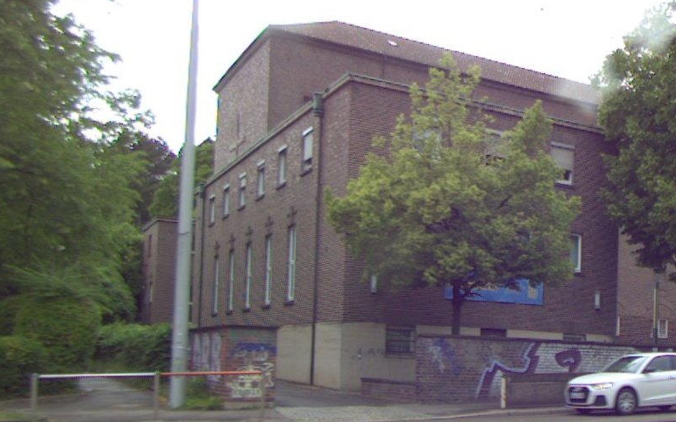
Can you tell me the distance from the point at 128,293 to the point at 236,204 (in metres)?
19.2

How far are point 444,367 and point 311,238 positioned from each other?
31.9ft

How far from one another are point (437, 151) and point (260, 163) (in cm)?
1434

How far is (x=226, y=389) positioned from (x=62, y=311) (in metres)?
5.21

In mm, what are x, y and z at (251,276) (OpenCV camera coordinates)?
(-3514, 2664, 36773)

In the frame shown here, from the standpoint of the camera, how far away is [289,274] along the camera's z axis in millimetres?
32264

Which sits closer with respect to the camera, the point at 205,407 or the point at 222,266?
the point at 205,407

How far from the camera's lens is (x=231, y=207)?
134 ft

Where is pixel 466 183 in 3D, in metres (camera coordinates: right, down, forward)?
(3.19, -0.69, 21.00)

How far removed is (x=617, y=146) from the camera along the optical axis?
94.7 ft

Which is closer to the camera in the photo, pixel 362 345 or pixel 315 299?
pixel 362 345

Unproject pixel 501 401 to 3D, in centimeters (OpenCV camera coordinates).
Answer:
(390, 441, 1983)

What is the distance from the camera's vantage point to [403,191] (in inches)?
872

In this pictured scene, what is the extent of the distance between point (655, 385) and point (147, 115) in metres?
22.9

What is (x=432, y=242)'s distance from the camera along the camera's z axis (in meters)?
21.7

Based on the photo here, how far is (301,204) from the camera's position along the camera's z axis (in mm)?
31135

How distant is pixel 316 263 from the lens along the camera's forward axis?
29.3 metres

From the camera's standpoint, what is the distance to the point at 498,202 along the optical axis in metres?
24.4

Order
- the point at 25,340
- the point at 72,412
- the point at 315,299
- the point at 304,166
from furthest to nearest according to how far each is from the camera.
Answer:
the point at 304,166 > the point at 315,299 > the point at 25,340 > the point at 72,412

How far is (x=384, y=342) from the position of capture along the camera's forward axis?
2750cm

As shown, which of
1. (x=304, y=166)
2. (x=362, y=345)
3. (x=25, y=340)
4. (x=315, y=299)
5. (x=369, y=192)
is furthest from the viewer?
(x=304, y=166)

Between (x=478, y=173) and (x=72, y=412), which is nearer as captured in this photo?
(x=72, y=412)

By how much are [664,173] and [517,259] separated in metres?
8.69
